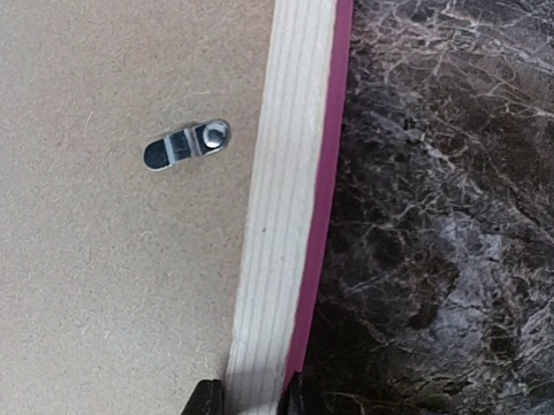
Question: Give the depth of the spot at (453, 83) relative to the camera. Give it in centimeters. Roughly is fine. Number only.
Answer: 9

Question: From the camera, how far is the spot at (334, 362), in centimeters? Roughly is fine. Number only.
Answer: 10

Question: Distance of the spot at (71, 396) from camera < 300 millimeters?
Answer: yes

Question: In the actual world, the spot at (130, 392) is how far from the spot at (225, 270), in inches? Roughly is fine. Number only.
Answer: 2

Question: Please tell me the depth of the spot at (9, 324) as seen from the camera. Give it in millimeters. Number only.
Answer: 135

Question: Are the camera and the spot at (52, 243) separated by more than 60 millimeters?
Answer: yes

